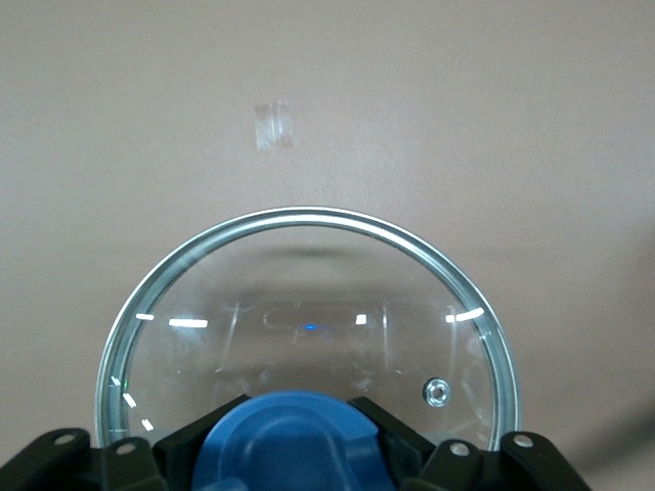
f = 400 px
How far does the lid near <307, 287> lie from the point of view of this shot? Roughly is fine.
26 centimetres.
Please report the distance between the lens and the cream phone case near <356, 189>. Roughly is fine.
Cream phone case not found.
